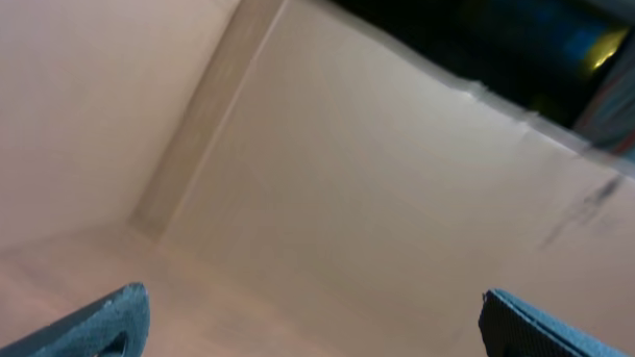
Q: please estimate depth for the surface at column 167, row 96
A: 804 millimeters
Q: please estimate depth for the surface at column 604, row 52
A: 2279 millimeters
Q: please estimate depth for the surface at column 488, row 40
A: 2383 millimeters
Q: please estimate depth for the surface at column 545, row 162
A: 806 millimeters
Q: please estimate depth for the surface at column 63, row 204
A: 724 millimeters
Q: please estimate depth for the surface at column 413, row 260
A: 864 millimeters
